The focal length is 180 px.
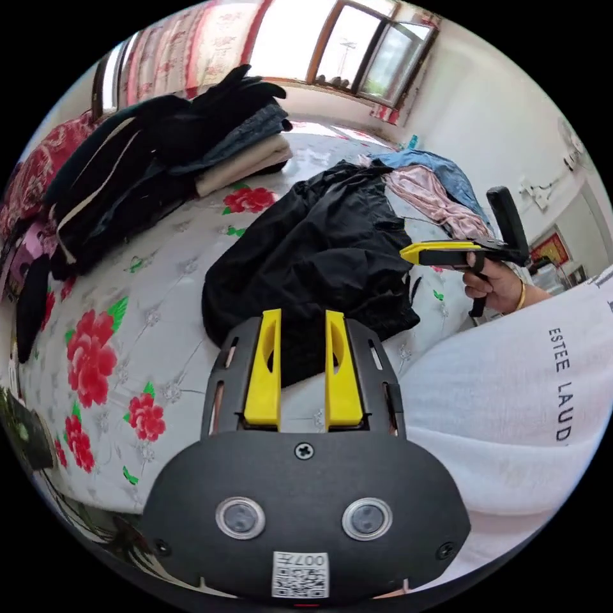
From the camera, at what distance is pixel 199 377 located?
22.1 cm

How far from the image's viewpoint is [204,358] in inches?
9.18

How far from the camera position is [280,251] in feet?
1.027

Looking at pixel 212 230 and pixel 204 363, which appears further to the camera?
pixel 212 230

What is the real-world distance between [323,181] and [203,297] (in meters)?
0.481

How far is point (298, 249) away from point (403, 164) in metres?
0.861

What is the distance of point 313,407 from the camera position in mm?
227

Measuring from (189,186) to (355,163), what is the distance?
731 mm

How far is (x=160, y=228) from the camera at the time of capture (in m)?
0.302

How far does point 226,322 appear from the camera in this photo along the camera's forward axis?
245mm

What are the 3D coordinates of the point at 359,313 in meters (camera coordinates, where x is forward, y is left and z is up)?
(0.299, -0.088, -0.003)

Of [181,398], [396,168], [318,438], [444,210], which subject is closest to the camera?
[318,438]

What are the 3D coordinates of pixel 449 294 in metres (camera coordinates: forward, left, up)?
(0.380, -0.367, 0.044)

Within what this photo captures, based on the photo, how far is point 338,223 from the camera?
39.1 cm

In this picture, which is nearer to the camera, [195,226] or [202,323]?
[202,323]

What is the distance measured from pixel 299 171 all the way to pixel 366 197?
249mm

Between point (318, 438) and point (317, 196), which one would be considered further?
point (317, 196)

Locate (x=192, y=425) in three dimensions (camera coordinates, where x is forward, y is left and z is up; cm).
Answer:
(18.9, 16.1, -16.0)

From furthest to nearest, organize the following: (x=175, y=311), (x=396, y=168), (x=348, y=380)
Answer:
(x=396, y=168)
(x=175, y=311)
(x=348, y=380)

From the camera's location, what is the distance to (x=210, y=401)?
6.4 cm

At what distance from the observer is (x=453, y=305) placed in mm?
367

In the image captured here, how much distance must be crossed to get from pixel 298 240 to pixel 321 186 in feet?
0.893

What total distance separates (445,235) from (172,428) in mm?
929
